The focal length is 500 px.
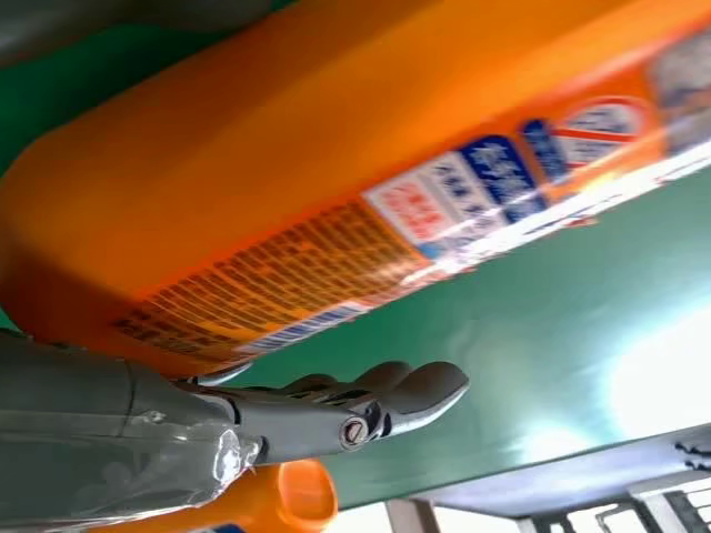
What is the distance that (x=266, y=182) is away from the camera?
84mm

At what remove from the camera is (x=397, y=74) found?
7.8cm

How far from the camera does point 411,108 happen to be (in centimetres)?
8.0

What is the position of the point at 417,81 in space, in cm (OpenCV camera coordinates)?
(0.9, -2.9, 7.9)

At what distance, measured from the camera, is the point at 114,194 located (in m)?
0.084

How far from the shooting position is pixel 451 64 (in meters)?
0.078

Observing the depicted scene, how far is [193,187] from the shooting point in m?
0.084

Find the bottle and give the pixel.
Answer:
[341,189]

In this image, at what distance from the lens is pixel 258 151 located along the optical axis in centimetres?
8.2

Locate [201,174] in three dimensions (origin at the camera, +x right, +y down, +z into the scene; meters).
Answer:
(-0.026, -0.016, 0.083)

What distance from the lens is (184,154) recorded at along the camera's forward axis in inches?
3.22
